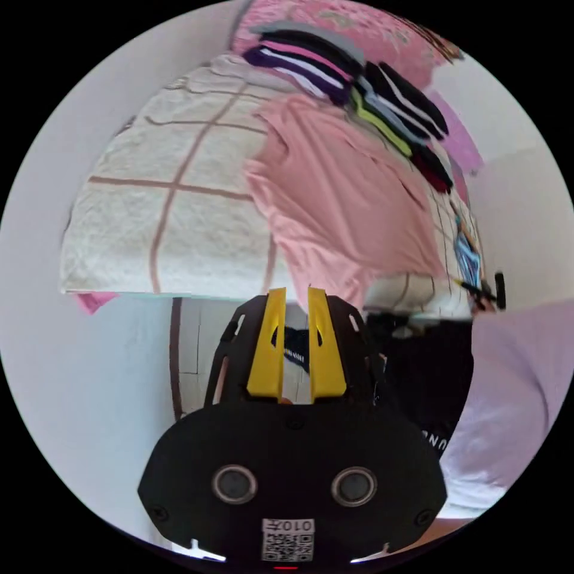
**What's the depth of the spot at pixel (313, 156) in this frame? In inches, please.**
13.1 in.

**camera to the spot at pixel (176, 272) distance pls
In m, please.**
0.246 m.

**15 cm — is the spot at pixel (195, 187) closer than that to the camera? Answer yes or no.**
No.

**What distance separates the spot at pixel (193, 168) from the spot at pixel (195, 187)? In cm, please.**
5.2 cm.

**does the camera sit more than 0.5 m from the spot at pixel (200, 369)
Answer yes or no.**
Yes.

